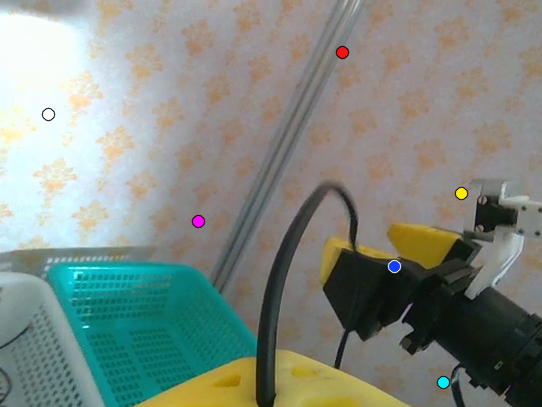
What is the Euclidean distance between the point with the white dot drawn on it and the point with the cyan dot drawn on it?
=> 70.6 cm
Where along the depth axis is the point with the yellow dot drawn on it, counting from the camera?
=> 68.4 cm
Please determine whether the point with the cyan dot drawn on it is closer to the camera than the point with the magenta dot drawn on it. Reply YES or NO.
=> YES
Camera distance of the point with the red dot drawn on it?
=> 81.9 cm
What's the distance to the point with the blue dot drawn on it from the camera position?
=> 27.3 cm
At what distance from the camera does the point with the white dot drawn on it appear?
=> 53.6 cm
